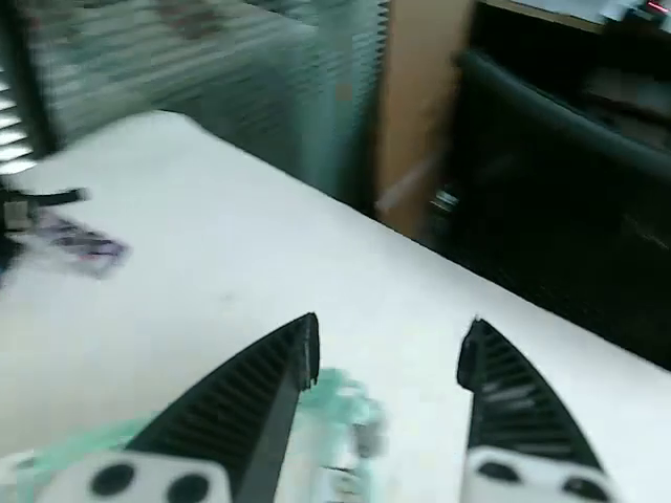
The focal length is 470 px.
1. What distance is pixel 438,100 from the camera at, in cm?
Approximately 153.9 centimetres.
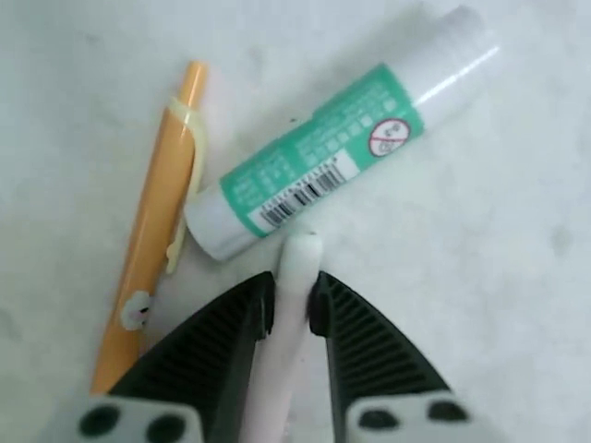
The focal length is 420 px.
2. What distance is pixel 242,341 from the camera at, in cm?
Approximately 10.4 centimetres.
